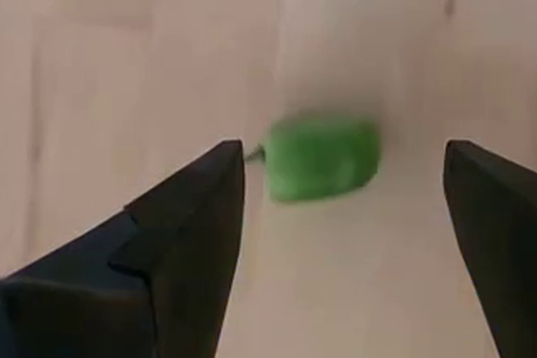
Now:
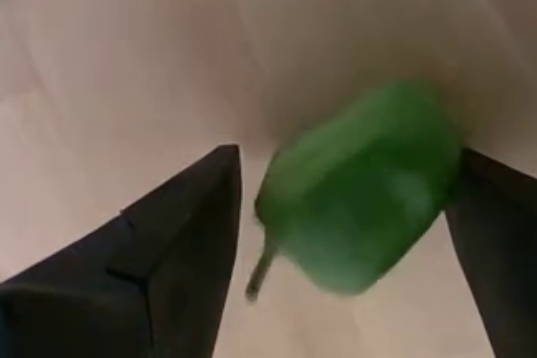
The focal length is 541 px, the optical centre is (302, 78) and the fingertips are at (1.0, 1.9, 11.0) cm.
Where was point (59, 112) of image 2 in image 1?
[149, 49]
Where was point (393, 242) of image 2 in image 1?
[322, 186]
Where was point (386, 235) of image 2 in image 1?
[321, 181]
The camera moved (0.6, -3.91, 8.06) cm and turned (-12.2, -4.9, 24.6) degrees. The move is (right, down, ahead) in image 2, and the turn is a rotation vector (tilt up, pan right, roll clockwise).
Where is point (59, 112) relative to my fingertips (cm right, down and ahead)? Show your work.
Same point in image 1: (149, 49)
Lens distortion: small
With the camera's turn undone = (149, 49) rotated by (12.2, 4.9, -24.6) degrees = (171, -6)
Parallax in y = -6 - 112 = -118 px
Pixels from centre = -6 - 78 = -84 px
Depth = (focal length · move down - pixels from centre · move ahead) / parallax = (541 · (-3.91) - (-84) · 8.06) / (-118) = (-2115.31 - (-677.04)) / (-118) = -1438.27 / (-118) = 12.2 cm
Right of the camera = (x - centre x) · depth / focal length = (59 - 302) · 12.2 / 541 = -5.5 cm
Down from the camera = (y - centre y) · depth / focal length = (112 - 78) · 12.2 / 541 = 0.8 cm
From the fingertips = (right, down, depth) - fingertips = (-5.5, 0.8, 12.2) - (1.0, 1.9, 11.0) = (-6.5, -1.1, 1.2) cm
Would closing now pinch that exact spot? no
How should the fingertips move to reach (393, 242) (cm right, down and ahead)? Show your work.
Same point in image 1: (322, 186)
Lens distortion: small
With the camera's turn undone = (322, 186) rotated by (12.2, 4.9, -24.6) degrees = (385, 46)
Parallax in y = 46 - 242 = -196 px
Pixels from centre = 46 - 78 = -32 px
Depth = (focal length · move down - pixels from centre · move ahead) / parallax = (541 · (-3.91) - (-32) · 8.06) / (-196) = (-2115.31 - (-257.92)) / (-196) = -1857.39 / (-196) = 9.5 cm
Right of the camera = (x - centre x) · depth / focal length = (393 - 302) · 9.5 / 541 = 1.6 cm
Down from the camera = (y - centre y) · depth / focal length = (242 - 78) · 9.5 / 541 = 2.9 cm
From the fingertips = (right, down, depth) - fingertips = (1.6, 2.9, 9.5) - (1.0, 1.9, 11.0) = (0.6, 1.0, -1.5) cm
Would closing now pinch that exact spot? yes
